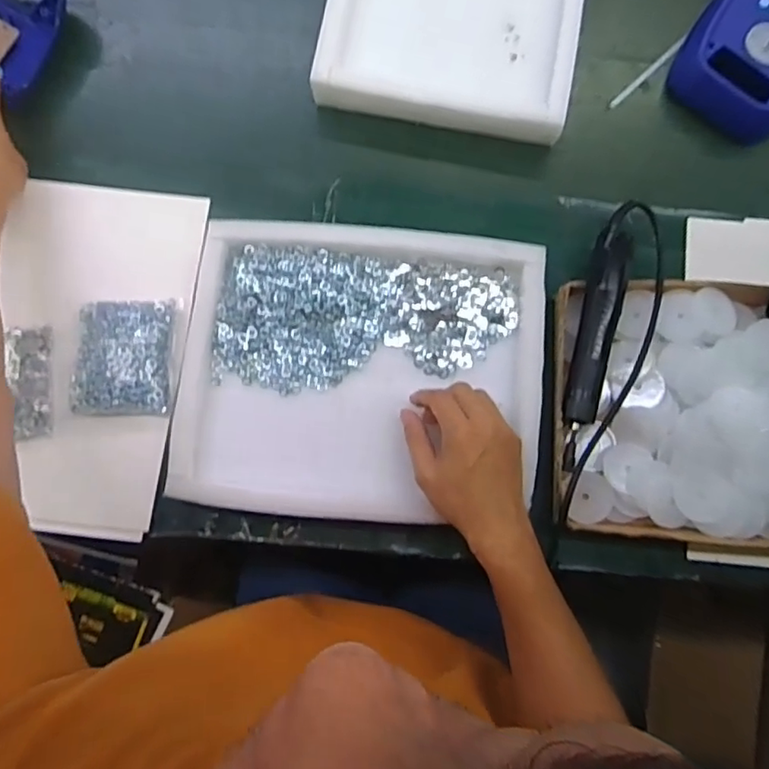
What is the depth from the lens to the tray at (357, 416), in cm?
59.3
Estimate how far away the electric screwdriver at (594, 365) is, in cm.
57.7
